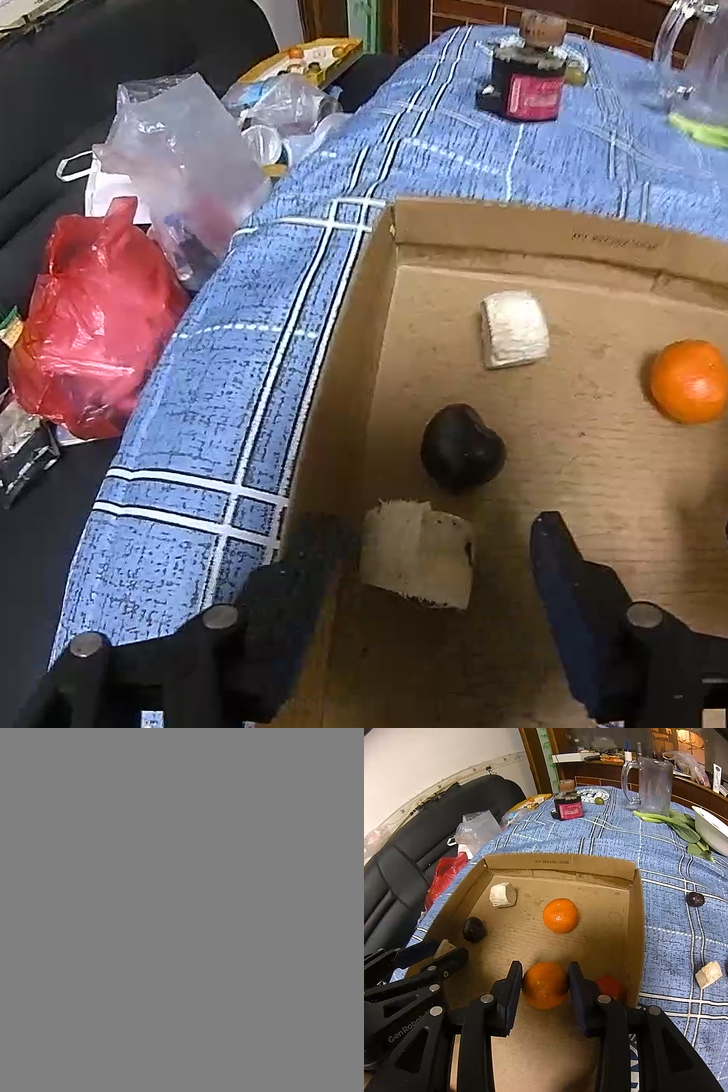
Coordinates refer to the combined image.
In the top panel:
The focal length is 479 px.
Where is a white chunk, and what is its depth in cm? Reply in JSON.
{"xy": [515, 339], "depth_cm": 16.7}
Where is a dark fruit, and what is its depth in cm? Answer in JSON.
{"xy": [463, 448], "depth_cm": 14.5}
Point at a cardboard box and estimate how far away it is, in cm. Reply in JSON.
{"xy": [591, 241], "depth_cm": 19.8}
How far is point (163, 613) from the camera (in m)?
0.122
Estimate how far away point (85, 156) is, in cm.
57.0
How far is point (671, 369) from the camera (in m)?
0.164
